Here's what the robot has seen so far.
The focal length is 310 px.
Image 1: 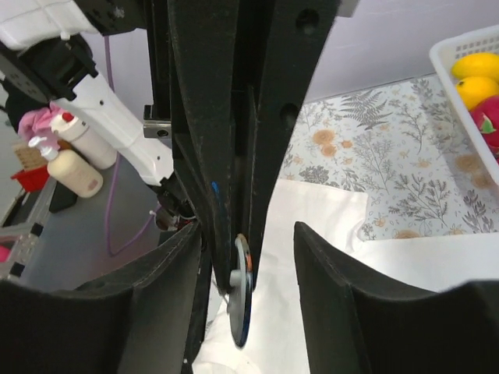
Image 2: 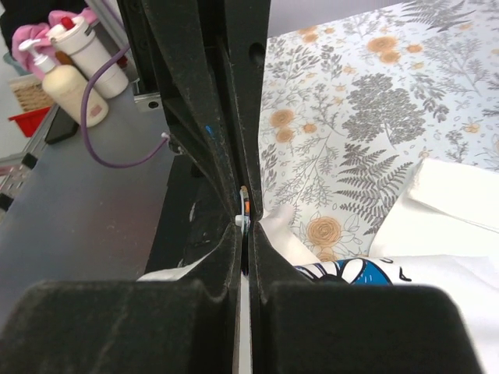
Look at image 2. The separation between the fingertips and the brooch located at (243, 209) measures 0.4 inches.
